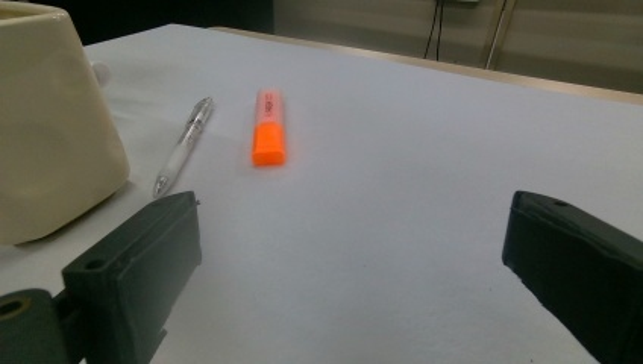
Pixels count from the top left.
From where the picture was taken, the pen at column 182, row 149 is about 24.6 centimeters away.
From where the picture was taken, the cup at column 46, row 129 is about 16.1 centimeters away.
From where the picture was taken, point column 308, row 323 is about 14.6 centimeters away.
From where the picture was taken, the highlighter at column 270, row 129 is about 25.7 centimeters away.
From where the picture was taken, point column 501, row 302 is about 15.4 centimeters away.
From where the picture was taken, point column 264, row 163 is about 24.2 centimeters away.
